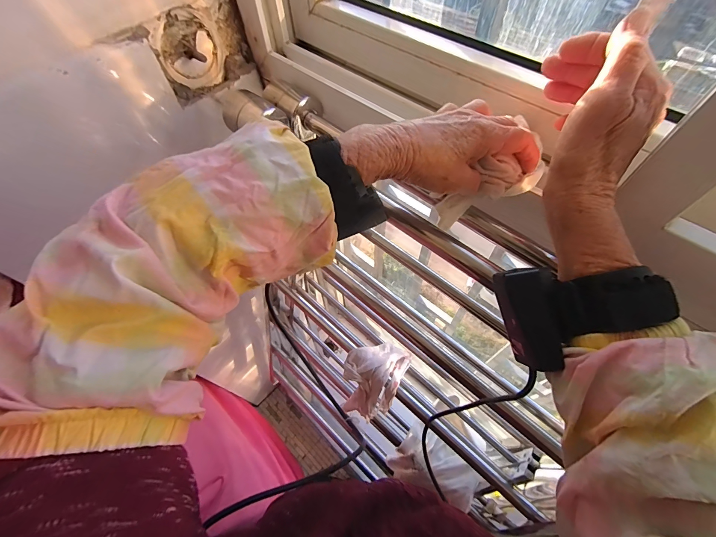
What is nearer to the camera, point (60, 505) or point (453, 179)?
point (60, 505)

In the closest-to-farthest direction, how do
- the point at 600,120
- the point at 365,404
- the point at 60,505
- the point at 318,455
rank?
the point at 60,505, the point at 600,120, the point at 365,404, the point at 318,455

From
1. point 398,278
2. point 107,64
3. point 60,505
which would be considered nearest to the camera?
point 60,505

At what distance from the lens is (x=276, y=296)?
0.679 m

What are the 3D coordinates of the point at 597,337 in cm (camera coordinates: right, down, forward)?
(14.9, 4.3, 20.0)

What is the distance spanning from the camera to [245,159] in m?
0.177

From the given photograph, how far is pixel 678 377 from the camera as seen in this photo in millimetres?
158

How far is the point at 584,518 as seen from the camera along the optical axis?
0.186 metres

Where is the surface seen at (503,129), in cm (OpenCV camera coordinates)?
(11.1, -10.6, 24.5)

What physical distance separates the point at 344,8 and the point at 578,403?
469mm

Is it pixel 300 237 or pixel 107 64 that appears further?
pixel 107 64

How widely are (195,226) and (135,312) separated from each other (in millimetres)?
50

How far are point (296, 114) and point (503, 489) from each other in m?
0.552

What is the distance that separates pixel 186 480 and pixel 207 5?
1.620ft

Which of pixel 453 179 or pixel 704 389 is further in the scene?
pixel 453 179

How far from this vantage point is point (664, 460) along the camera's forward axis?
6.26 inches

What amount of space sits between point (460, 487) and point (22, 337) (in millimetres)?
571

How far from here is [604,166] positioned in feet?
0.656

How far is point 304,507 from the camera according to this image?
0.224 meters

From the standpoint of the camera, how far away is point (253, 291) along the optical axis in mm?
799

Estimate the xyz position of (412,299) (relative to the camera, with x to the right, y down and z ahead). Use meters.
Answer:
(0.162, 0.092, 0.951)

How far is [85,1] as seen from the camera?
313 millimetres

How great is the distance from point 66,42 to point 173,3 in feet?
0.398
